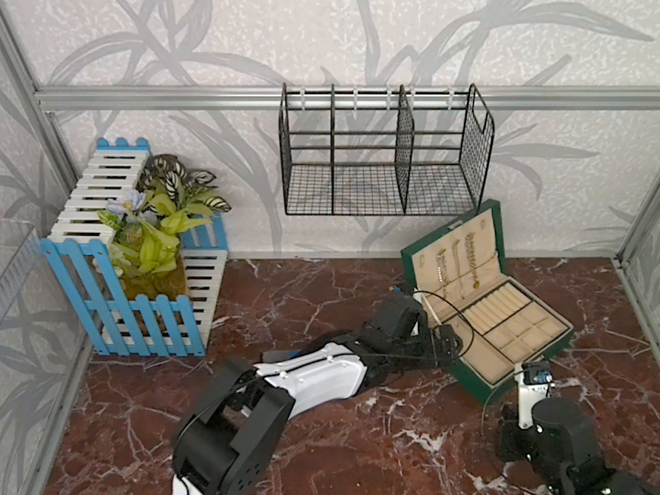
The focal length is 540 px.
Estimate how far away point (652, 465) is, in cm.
92.3
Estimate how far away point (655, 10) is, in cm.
87.7
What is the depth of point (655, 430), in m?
0.965
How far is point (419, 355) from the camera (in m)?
0.882
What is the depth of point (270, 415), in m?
0.553
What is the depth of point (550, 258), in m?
1.230
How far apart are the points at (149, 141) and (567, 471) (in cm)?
91.4
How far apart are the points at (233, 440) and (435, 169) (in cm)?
75.8
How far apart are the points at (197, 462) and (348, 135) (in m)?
0.709
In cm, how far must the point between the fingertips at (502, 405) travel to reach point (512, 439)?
10.4
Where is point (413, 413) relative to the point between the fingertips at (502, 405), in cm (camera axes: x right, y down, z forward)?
-12.4, 3.8, 12.4
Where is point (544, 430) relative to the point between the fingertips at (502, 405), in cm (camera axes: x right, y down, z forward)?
-1.1, -1.1, -21.2
